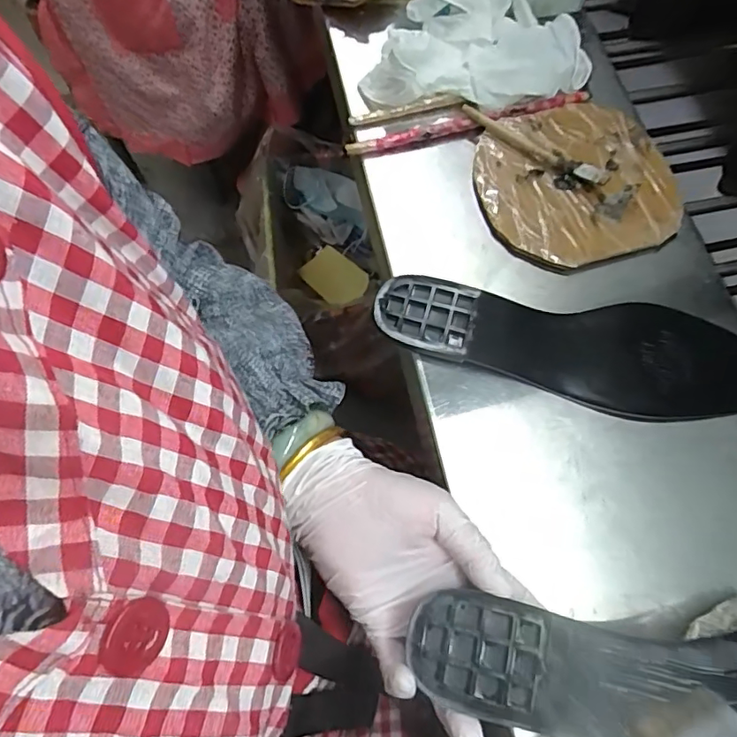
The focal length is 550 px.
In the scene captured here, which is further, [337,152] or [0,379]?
[337,152]

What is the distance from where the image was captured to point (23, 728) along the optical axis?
0.156m

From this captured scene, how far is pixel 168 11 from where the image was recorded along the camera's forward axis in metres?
0.830

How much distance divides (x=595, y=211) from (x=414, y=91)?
17.2cm

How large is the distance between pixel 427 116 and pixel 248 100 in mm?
676

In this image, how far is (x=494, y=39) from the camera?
0.474m

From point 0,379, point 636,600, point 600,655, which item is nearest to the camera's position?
point 0,379

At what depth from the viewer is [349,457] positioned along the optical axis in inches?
12.29

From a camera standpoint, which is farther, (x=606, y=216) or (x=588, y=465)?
(x=606, y=216)

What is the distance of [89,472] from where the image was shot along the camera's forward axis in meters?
0.169

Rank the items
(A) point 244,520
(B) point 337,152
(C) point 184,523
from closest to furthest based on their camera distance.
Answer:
(C) point 184,523 < (A) point 244,520 < (B) point 337,152

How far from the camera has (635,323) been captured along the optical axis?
15.22 inches

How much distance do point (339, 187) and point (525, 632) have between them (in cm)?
78.2

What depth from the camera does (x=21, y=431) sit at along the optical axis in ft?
0.507

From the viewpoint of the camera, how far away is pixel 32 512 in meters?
0.165

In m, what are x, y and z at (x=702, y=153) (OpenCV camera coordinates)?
(0.313, -0.201, 0.511)

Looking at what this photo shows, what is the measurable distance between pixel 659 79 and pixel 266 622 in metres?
0.838

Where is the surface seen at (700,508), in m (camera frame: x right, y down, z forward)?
(0.214, 0.090, 0.352)

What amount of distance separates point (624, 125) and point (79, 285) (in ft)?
1.485

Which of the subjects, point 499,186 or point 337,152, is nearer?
point 499,186

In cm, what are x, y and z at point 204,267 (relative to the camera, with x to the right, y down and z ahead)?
(-10.2, -6.3, 34.1)

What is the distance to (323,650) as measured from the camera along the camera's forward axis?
12.43 inches
